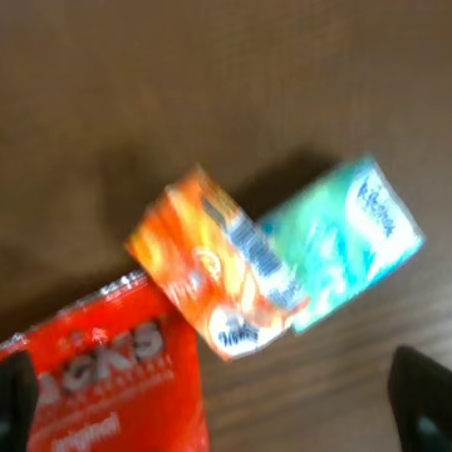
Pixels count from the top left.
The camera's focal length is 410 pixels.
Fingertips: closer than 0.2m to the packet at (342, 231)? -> yes
